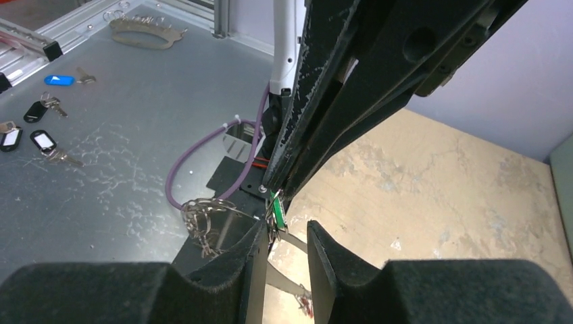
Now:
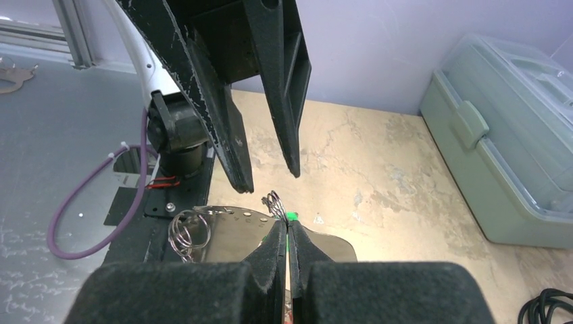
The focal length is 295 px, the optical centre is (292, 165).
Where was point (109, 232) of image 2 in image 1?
[209, 195]
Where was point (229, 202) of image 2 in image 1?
[314, 198]
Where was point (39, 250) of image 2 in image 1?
[156, 192]
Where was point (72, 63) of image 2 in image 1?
[212, 31]
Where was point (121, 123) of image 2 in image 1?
[239, 97]
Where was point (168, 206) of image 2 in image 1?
[261, 187]
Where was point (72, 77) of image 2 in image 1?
[210, 45]
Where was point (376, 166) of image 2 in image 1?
[475, 207]
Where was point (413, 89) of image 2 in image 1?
[550, 132]
